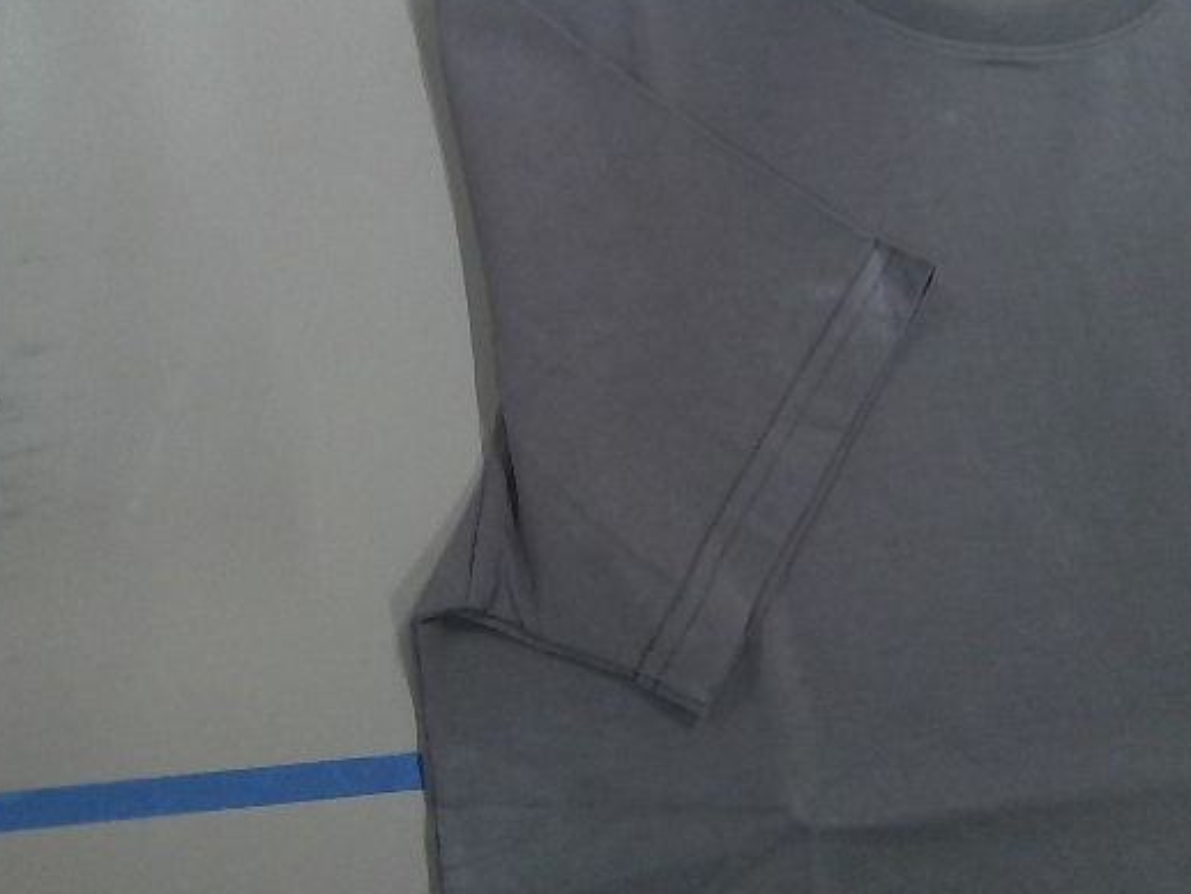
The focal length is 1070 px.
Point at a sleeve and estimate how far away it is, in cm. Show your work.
Pixel: (701, 323)
Opposite edges: (419, 620), (680, 114)
Size in pixels = √((680 − 419)² + (620 − 114)²) = 569 px
Physical size ≈ 19.4 cm
Distance from the camera = focal length × physical size / size in pixels = 1070 × 19.4 / 569 = 36.5 cm
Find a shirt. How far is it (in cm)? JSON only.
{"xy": [846, 577], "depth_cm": 33.1}
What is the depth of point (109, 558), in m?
0.31
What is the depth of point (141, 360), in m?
0.33
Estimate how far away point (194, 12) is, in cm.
37.0
